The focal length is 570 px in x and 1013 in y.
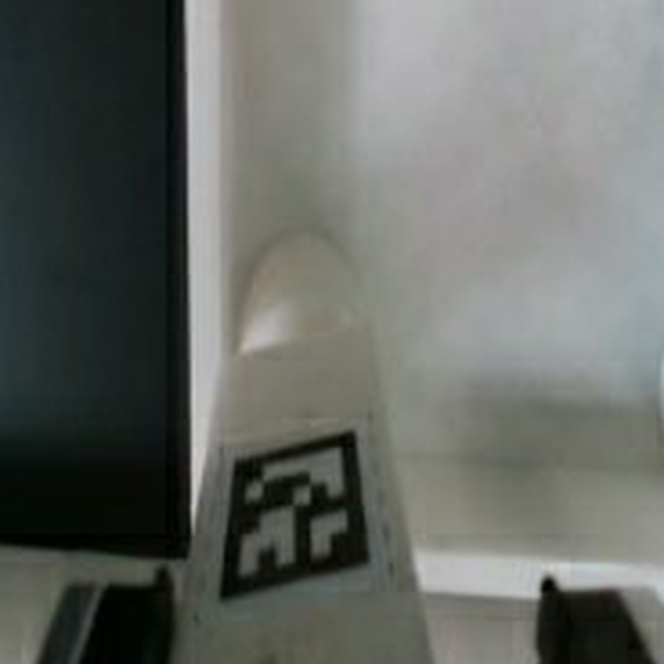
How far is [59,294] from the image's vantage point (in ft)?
0.475

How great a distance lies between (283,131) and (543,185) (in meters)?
0.066

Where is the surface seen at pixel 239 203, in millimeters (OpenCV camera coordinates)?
(-23, -18, 140)

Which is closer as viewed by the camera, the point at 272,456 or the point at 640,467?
the point at 272,456

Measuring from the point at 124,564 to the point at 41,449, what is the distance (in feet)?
0.095

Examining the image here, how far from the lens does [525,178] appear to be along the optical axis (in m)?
0.145

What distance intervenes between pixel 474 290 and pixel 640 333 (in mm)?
47

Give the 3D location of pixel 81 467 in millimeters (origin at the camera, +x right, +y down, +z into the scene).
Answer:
(-69, 21, 156)

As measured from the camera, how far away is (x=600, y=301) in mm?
155

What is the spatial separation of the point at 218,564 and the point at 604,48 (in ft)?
0.390

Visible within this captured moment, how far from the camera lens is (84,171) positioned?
0.139 meters

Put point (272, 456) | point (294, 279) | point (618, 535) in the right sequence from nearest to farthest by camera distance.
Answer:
1. point (272, 456)
2. point (294, 279)
3. point (618, 535)

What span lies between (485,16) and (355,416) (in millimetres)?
72

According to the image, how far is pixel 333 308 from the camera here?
13.0 cm

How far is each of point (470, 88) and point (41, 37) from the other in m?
0.102

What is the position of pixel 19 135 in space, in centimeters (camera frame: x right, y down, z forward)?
(-7.5, -2.7, 13.6)

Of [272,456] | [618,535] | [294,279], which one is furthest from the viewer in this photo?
[618,535]

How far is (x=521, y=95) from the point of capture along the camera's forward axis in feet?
0.462

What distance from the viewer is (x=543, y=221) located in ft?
0.487

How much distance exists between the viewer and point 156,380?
0.499 ft

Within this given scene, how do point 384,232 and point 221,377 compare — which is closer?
point 221,377

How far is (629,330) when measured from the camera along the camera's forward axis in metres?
0.157

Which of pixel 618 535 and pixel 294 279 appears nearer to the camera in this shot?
pixel 294 279
